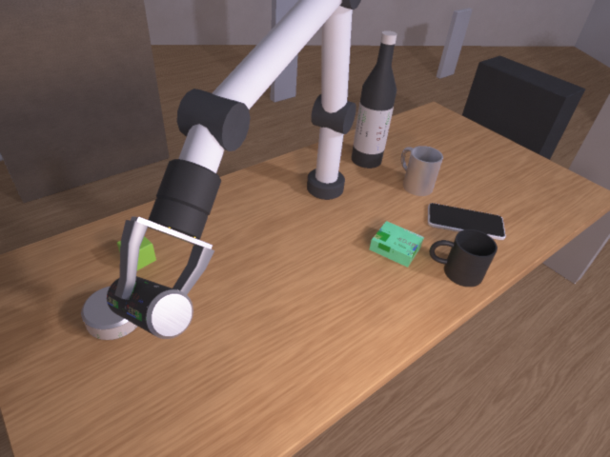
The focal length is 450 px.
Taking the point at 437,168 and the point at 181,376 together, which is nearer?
the point at 181,376

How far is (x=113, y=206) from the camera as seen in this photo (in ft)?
6.741

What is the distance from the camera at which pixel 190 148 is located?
21.24 inches

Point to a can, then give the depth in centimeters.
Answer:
[153, 307], 46.1 centimeters

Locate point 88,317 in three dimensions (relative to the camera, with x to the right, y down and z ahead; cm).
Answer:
(-32.1, 13.2, 66.0)

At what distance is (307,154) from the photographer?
109.8cm

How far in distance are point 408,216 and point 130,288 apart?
61.4 centimetres

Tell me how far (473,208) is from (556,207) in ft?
0.644

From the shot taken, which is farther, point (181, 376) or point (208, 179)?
point (181, 376)

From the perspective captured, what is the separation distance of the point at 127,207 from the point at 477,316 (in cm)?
158.6

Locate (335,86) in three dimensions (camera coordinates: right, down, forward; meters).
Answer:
(0.055, -0.255, 0.796)

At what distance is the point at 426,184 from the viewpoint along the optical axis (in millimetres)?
978

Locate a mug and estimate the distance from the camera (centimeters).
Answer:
[463,262], 77.1 centimeters

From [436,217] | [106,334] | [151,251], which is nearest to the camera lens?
[106,334]

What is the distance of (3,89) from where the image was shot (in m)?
1.727

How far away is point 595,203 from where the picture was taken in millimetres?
1022

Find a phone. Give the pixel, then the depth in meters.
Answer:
(465, 220), 0.932 meters

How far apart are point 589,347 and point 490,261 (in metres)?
1.189

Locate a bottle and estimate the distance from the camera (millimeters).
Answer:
[376, 108], 967 millimeters

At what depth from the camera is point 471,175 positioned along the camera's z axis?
3.527 feet

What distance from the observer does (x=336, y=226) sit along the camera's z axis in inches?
35.60
